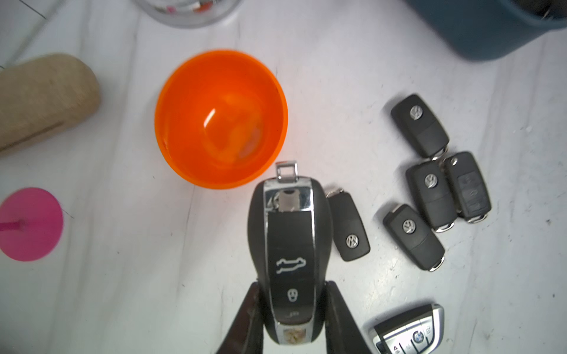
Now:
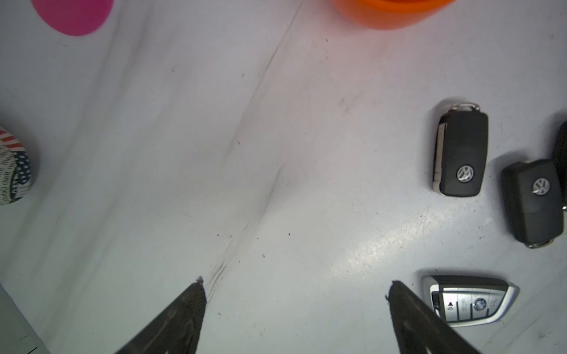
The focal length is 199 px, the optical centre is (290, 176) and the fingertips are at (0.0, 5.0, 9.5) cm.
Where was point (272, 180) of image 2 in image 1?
[218, 303]
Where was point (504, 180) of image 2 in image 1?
[387, 228]
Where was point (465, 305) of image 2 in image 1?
[407, 343]
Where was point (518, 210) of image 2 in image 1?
[405, 248]
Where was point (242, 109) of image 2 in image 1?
[178, 259]
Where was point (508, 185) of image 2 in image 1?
[390, 231]
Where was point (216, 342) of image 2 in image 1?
out of view
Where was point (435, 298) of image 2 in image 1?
[381, 348]
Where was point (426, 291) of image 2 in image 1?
[372, 344]
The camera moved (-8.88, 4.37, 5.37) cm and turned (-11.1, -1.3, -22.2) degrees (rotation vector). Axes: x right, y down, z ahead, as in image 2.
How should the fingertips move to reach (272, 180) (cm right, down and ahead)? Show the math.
Match in image 1: (218, 303)
Lens distortion: small
With the camera's turn undone = (218, 303) rotated by (11.1, 1.3, 22.2) degrees = (197, 223)
Parallax in x = 197 − 272 = -75 px
Pixels from centre = 197 − 290 = -93 px
Depth = (focal length × move right − pixels from centre × move ahead) ÷ parallax = (199 × (-8.88) − (-93) × 5.37) ÷ (-75) = (-1767.12 − (-499.41)) ÷ (-75) = -1267.71 ÷ (-75) = 16.9 cm
Right of the camera = (x − centre x) × depth ÷ focal length = (272 − 290) × 16.9 ÷ 199 = -1.5 cm
Down from the camera = (y − centre y) × depth ÷ focal length = (180 − 176) × 16.9 ÷ 199 = 0.3 cm
Offset = (right, down, depth) − fingertips = (-1.5, 0.3, 16.9) − (0.0, 5.0, 9.5) = (-1.5, -4.7, 7.4) cm
Between the fingers? no
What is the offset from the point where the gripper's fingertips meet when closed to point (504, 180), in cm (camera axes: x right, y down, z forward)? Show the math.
Match in image 1: (387, 228)
Lens distortion: small
With the camera's turn undone = (387, 228) rotated by (11.1, 1.3, 22.2) degrees = (369, 222)
Parallax in x = 369 − 504 = -135 px
Pixels from centre = 369 − 290 = 79 px
Depth = (focal length × move right − pixels from centre × move ahead) ÷ parallax = (199 × (-8.88) − 79 × 5.37) ÷ (-135) = (-1767.12 − 424.23) ÷ (-135) = -2191.35 ÷ (-135) = 16.2 cm
Right of the camera = (x − centre x) × depth ÷ focal length = (504 − 290) × 16.2 ÷ 199 = 17.4 cm
Down from the camera = (y − centre y) × depth ÷ focal length = (180 − 176) × 16.2 ÷ 199 = 0.3 cm
Offset = (right, down, depth) − fingertips = (17.4, 0.3, 16.2) − (0.0, 5.0, 9.5) = (17.4, -4.7, 6.7) cm
Between the fingers? no
